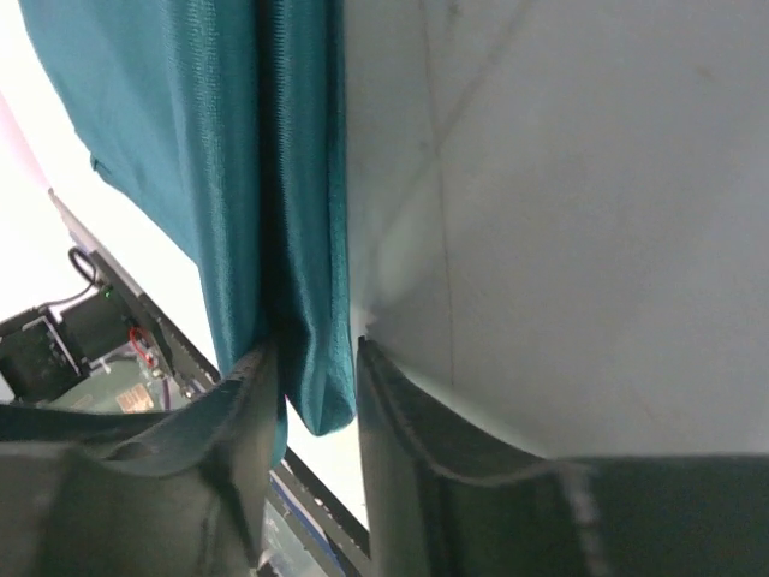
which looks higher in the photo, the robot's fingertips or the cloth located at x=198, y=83 The cloth located at x=198, y=83.
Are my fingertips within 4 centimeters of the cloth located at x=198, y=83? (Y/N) N.
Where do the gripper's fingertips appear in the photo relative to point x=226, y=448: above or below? Above.
